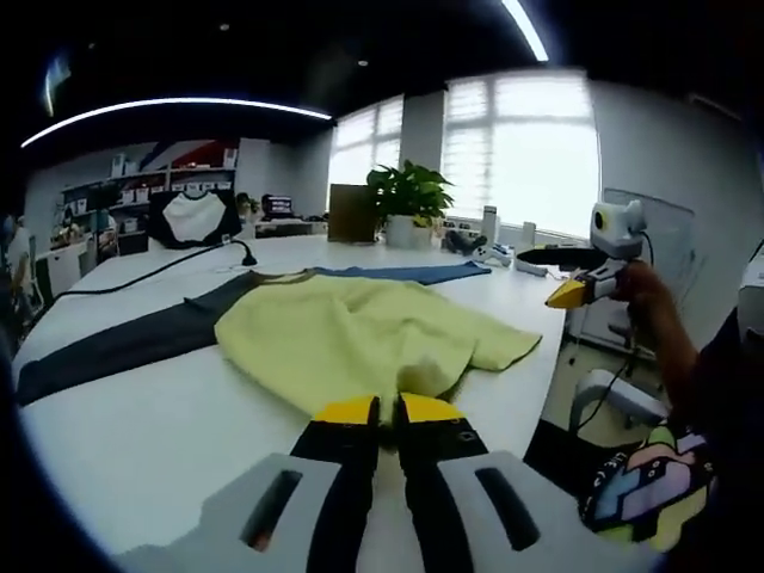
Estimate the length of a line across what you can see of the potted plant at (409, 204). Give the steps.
Physical size ≈ 30.9 cm
Edges: (377, 212), (449, 196)
Size in the image = √((449 − 377)² + (212 − 196)²) = 74 px
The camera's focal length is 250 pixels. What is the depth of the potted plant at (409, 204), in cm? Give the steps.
Distance from the camera = focal length × physical size ÷ size in the image = 250 × 30.9 ÷ 74 = 104.4 cm
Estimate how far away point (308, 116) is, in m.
3.765
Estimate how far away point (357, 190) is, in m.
1.021
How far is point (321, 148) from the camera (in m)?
4.207
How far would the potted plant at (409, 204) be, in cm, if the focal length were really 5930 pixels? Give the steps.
Distance from the camera = focal length × physical size ÷ size in the image = 5930 × 30.9 ÷ 74 = 2476.2 cm
